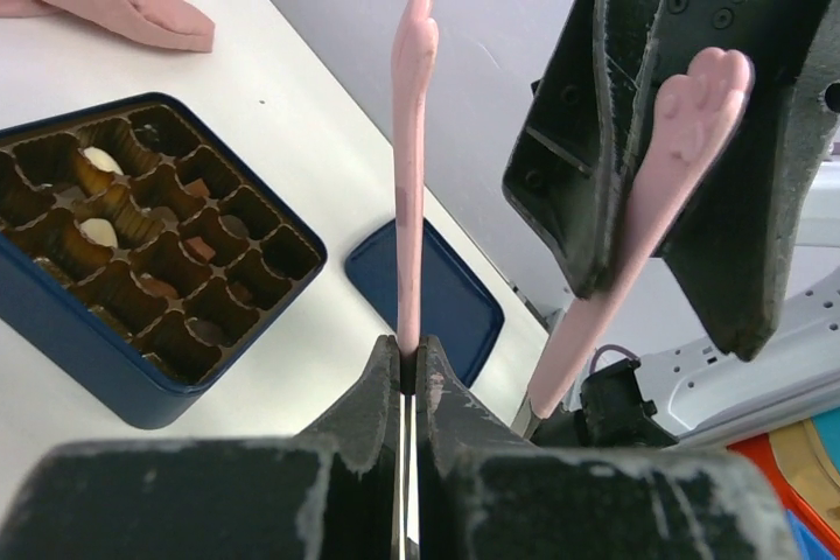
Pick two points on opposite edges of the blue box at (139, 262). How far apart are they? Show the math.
Physical span ≈ 18.4 cm
Endpoints: (2, 131), (238, 356)
Span in pixels = √((238 - 2)² + (356 - 131)²) = 326 px
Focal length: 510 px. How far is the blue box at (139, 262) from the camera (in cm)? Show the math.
Distance = focal length · physical span / span in pixels = 510 · 18.4 / 326 = 28.8 cm
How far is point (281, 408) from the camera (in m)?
0.372
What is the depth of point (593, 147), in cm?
15.3
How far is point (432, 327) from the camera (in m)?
0.549
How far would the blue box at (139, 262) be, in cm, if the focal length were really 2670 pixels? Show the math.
Distance = focal length · physical span / span in pixels = 2670 · 18.4 / 326 = 150.7 cm
